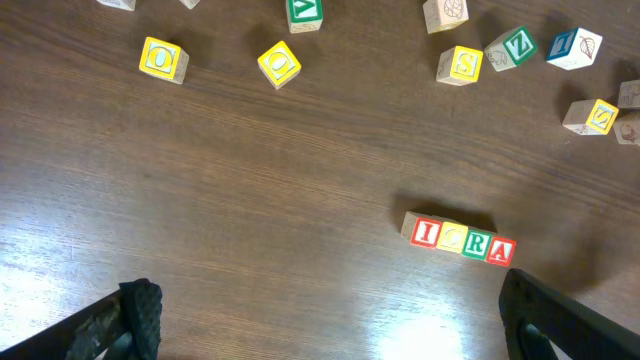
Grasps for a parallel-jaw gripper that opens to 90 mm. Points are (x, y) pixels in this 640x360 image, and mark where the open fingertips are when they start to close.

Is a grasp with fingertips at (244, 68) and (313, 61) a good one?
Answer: Yes

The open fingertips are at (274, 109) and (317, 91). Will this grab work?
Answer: No

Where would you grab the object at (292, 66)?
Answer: [[258, 84], [300, 53]]

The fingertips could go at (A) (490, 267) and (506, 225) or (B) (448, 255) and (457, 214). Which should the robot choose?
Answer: B

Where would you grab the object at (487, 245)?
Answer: [[446, 256], [460, 212]]

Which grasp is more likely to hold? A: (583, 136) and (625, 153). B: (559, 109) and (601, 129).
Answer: B

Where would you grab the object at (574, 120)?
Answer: [[563, 140], [593, 92]]

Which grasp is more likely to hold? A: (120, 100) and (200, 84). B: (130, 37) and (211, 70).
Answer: B

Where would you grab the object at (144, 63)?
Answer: [[140, 55], [196, 73]]

